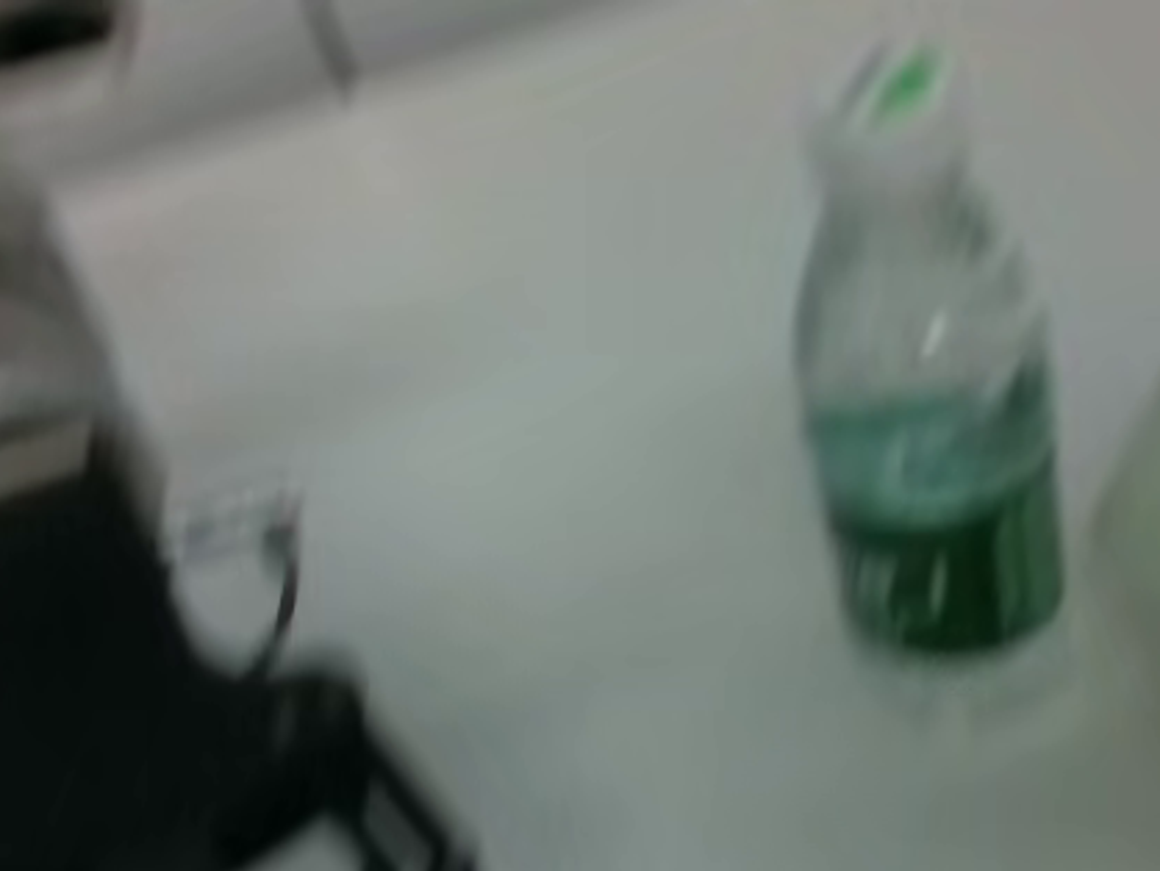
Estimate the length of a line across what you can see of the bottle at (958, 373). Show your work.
Physical size ≈ 5.6 cm
Endpoints: (799, 388), (1047, 365)
Size in pixels = sqrt((1047 - 799)^2 + (388 - 365)^2) = 249 px
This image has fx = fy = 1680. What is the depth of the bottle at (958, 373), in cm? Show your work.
Depth = focal length * physical size / size in pixels = 1680 * 5.6 / 249 = 37.8 cm
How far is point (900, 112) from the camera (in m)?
0.33
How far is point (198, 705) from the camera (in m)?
0.32
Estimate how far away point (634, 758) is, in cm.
46.0
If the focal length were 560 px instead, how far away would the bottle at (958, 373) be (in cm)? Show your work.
Depth = focal length * physical size / size in pixels = 560 * 5.6 / 249 = 12.6 cm
